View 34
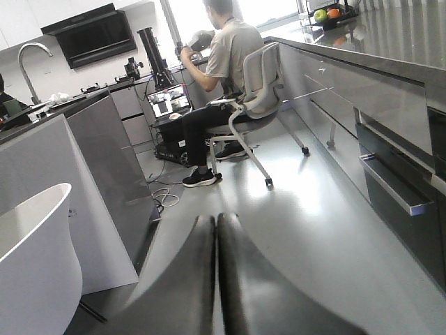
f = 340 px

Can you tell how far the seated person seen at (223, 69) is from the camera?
2.14 m
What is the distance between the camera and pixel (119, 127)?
2.09 m
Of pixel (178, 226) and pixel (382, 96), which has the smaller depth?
Pixel (382, 96)
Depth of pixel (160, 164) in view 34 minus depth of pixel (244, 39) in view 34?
1.35 m
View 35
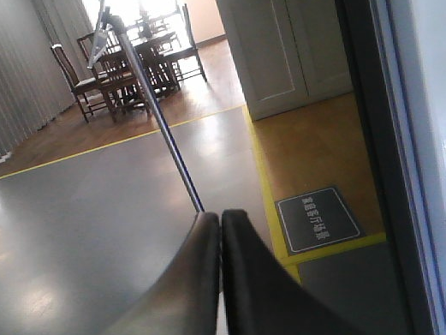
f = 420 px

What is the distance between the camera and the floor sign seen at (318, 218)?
1.90 m
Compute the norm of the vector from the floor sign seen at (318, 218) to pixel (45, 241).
1.66 m
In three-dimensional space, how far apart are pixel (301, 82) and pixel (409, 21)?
2.95 m
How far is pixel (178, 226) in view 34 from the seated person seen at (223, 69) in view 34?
1.02 m
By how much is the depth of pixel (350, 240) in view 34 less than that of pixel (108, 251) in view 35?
0.68 m
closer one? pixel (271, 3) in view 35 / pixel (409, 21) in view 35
Pixel (409, 21) in view 35
